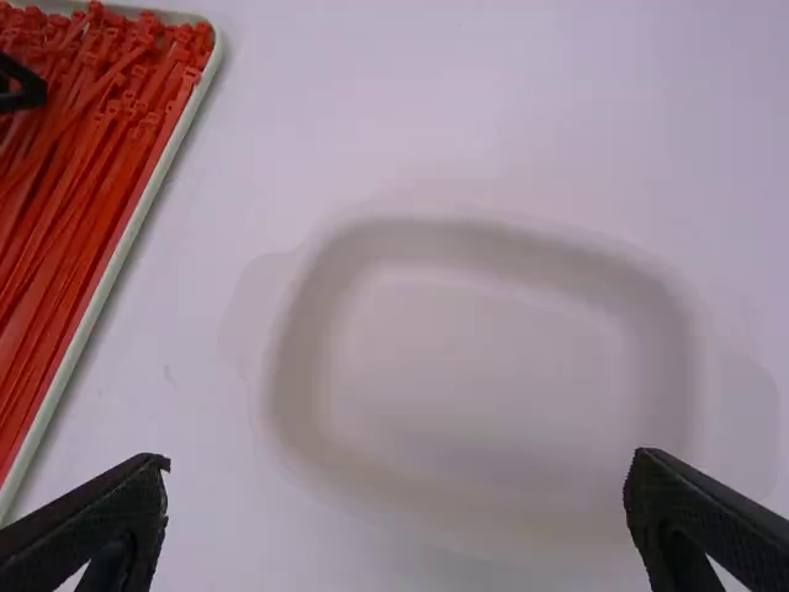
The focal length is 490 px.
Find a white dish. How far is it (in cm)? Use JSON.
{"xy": [477, 364], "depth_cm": 24.7}
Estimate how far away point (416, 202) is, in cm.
28.5
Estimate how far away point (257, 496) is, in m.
0.242
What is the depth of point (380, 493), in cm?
22.6
